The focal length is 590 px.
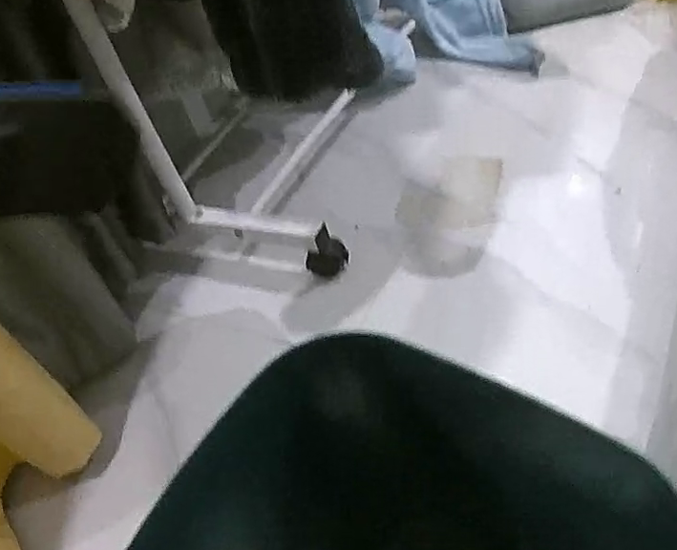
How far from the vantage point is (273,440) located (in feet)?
0.963

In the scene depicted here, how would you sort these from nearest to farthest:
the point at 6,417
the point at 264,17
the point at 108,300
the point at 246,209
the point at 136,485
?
1. the point at 264,17
2. the point at 6,417
3. the point at 136,485
4. the point at 108,300
5. the point at 246,209

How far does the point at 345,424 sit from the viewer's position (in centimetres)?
32.6

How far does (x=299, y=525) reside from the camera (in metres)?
0.338

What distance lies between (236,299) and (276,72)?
0.355m

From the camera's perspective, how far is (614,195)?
694 mm

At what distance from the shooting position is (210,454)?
0.857 feet

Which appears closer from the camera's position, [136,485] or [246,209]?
[136,485]

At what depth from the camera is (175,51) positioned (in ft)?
2.079

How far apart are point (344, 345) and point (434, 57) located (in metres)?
0.865

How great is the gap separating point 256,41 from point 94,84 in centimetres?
27.5

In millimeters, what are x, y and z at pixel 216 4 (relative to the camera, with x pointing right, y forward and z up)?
(-97, 414, 213)

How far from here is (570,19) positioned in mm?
1039

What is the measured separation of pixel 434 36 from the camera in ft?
3.267

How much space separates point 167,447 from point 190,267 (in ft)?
0.860

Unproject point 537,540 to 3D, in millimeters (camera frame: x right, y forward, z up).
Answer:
(125, 327, -165)

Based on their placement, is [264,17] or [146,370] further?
[146,370]
